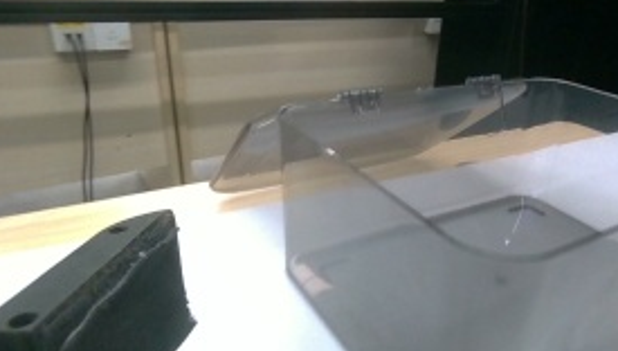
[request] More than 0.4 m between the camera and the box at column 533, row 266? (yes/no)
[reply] No.
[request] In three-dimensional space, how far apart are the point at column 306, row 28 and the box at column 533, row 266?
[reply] ~1.461 m.
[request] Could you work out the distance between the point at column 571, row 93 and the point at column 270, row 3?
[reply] ~0.826 m.
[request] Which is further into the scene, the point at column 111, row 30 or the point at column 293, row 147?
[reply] The point at column 111, row 30.
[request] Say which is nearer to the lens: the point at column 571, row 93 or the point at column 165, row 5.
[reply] The point at column 571, row 93.
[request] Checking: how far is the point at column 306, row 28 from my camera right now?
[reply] ~1.522 m.
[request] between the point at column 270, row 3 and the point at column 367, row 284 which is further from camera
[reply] The point at column 270, row 3.
